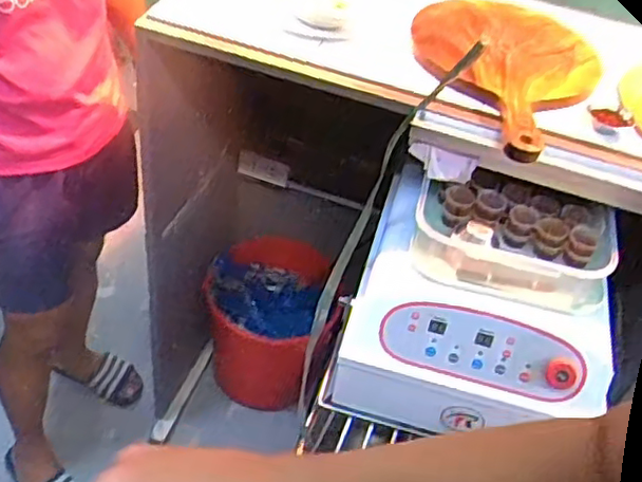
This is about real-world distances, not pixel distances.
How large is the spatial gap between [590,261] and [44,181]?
89.0 centimetres

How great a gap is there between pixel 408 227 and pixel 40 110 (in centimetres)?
61.9

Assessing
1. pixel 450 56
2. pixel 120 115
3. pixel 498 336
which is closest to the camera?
pixel 498 336

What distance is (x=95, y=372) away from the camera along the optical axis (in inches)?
70.03

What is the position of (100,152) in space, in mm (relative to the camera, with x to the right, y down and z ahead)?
(-405, -162, 1257)

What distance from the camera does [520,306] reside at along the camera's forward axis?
908 mm

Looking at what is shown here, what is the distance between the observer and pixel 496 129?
91.2 centimetres

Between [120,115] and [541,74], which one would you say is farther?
[120,115]

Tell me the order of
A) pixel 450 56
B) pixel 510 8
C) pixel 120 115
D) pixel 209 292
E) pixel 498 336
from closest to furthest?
1. pixel 498 336
2. pixel 450 56
3. pixel 510 8
4. pixel 120 115
5. pixel 209 292

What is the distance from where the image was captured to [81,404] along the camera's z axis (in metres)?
1.703

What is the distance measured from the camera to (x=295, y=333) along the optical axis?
5.226 feet

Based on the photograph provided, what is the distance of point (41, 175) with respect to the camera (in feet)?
3.818

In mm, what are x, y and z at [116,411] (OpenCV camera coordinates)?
(-516, 431, 1728)

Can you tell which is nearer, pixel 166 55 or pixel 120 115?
pixel 166 55

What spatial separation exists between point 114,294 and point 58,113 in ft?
3.239

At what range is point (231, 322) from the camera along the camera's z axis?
1.569 metres

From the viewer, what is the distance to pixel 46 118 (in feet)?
3.688

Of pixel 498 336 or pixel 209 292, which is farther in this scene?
pixel 209 292

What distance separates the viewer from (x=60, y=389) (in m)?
1.697

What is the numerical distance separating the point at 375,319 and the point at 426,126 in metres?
0.305

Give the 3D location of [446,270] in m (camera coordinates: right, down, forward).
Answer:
(0.171, 0.040, 0.935)

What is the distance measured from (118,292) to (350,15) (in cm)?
125.4

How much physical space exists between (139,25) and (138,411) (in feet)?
3.596
